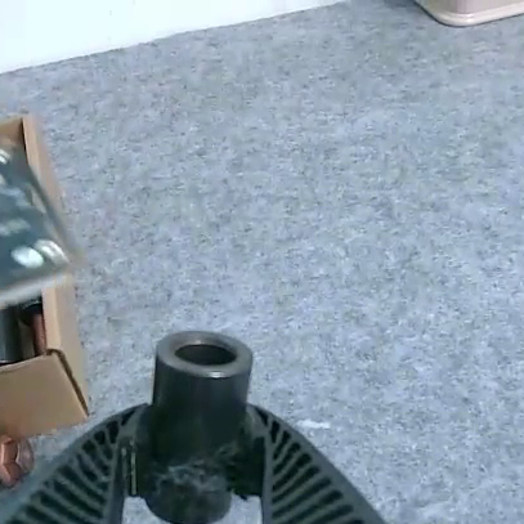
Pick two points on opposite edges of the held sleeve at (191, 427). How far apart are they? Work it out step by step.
True size ≈ 2.0 cm
Opposite edges: (149, 418), (250, 441)
Apparent size = √((250 − 149)² + (441 − 418)²) = 104 px
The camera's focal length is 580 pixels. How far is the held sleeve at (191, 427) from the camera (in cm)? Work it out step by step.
Depth = focal length × true size / apparent size = 580 × 2.0 / 104 = 11.2 cm
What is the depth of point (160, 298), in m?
0.283
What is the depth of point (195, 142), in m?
0.361
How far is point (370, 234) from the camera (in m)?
0.302
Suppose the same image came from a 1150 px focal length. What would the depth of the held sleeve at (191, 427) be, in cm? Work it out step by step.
Depth = focal length × true size / apparent size = 1150 × 2.0 / 104 = 22.1 cm
